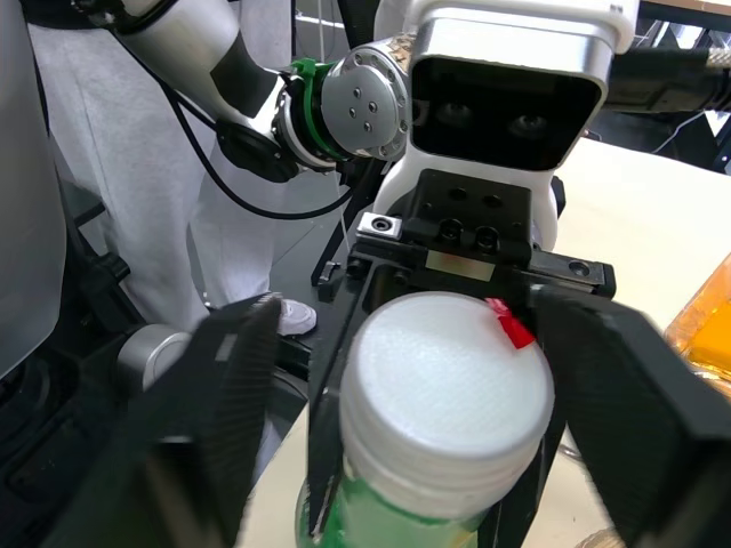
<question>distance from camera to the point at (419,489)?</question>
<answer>~7.7 centimeters.</answer>
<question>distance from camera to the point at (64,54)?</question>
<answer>~49.7 centimeters.</answer>
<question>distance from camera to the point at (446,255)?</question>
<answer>~12.3 centimeters.</answer>
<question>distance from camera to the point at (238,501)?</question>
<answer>~7.2 centimeters.</answer>
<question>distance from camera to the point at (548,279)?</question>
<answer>~11.9 centimeters.</answer>
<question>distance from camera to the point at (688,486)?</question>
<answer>~6.2 centimeters.</answer>
